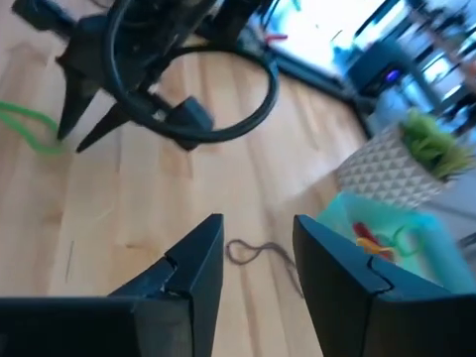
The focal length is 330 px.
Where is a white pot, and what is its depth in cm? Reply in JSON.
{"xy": [381, 174], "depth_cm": 48.5}
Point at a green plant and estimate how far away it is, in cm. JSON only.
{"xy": [442, 157], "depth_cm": 46.0}
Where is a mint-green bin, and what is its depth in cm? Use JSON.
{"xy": [438, 264], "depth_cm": 52.9}
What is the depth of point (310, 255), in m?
0.089
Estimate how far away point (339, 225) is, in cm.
39.7
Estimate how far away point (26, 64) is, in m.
0.348
